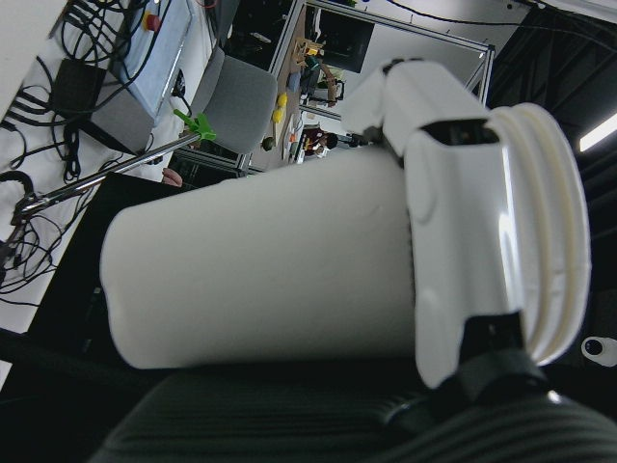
**Taking 8 cm as the threshold, is the spot at pixel (296, 234) beyond it from the camera?**
Yep

**Taking 18 cm as the threshold, is the spot at pixel (262, 438) beyond it from the camera?**
Nope

**Taking 7 cm as the threshold, is the spot at pixel (126, 306) beyond it from the camera?**
Yep

**Taking 4 cm as the threshold, is the spot at pixel (425, 112) beyond it from the camera?**
Yep

**Taking 29 cm as the threshold, is the spot at pixel (261, 335) beyond it from the camera?**
Nope

**Taking 20 cm as the threshold, is the spot at pixel (413, 244) beyond it from the camera?**
Nope

